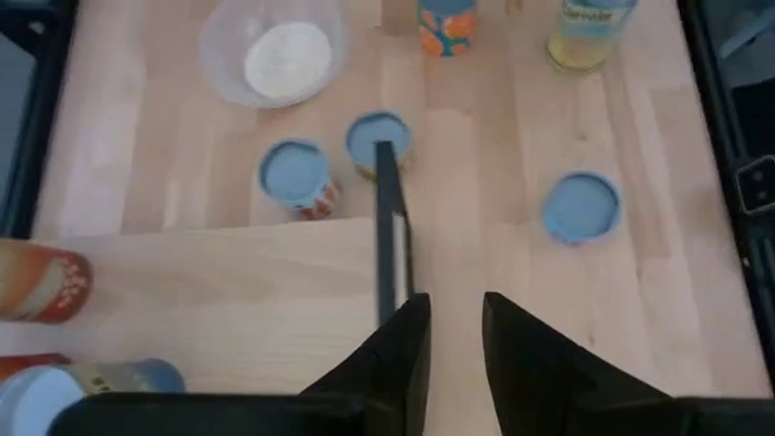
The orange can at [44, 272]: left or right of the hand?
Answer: left
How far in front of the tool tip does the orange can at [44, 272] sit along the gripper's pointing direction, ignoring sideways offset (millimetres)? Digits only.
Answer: 201
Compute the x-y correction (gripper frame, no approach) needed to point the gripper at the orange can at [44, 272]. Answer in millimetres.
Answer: left 306 / down 84
